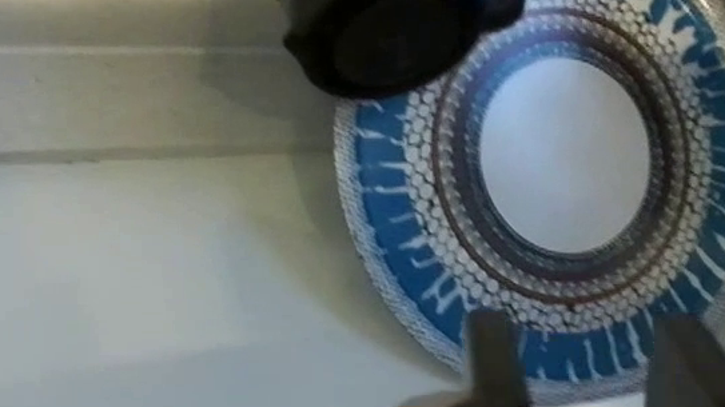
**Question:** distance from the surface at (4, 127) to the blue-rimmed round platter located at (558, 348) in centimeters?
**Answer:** 48.1

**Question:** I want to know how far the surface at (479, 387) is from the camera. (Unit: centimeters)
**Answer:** 13.7

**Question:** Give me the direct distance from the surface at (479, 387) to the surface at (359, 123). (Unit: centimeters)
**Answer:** 65.7

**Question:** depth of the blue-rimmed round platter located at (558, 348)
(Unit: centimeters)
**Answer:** 81.2

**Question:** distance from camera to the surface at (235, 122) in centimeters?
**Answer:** 85.5

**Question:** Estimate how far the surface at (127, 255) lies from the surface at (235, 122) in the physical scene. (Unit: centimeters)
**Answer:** 15.2

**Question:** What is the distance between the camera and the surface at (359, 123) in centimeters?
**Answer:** 78.7

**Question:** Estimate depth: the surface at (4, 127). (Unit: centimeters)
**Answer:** 78.6

